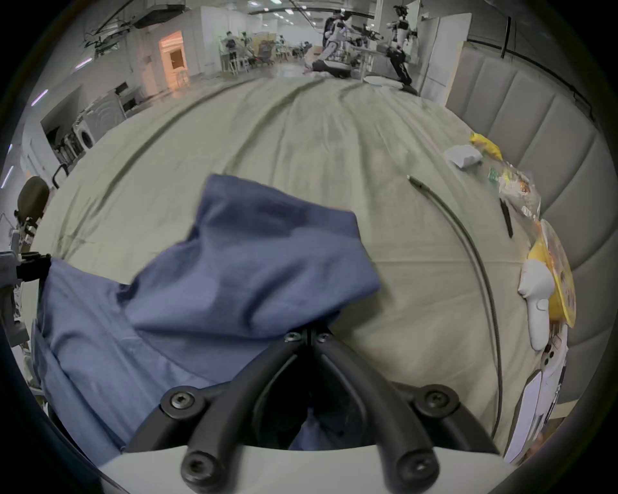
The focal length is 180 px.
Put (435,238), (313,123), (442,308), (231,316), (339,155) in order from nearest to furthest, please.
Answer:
(231,316), (442,308), (435,238), (339,155), (313,123)

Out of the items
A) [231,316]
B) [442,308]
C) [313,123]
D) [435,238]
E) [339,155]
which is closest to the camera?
[231,316]

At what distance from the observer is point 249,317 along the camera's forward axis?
4.04 inches

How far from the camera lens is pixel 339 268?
0.379 ft

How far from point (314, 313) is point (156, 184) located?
10.38 inches

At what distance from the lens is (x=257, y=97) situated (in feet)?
1.13

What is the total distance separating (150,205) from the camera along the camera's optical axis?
0.552 ft

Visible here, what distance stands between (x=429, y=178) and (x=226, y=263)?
0.26 metres

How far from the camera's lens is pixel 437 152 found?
25.0cm

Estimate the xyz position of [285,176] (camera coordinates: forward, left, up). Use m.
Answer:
(0.189, 0.025, 0.077)

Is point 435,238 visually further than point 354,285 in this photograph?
Yes

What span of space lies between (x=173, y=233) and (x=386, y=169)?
254 millimetres

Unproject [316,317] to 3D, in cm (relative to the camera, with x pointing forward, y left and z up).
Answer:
(10.0, -0.4, -4.1)

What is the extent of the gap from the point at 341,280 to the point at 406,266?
0.07 metres

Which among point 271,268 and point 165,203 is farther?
point 165,203

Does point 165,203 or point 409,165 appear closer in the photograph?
point 165,203

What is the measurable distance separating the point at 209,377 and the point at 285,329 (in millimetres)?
68

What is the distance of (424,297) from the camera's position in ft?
0.43

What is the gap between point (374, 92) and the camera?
1.401 feet

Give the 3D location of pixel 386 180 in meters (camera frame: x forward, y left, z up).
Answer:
(0.194, -0.091, 0.078)

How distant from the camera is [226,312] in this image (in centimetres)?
10.0

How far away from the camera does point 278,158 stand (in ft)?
0.67

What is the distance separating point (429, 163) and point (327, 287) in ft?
0.85
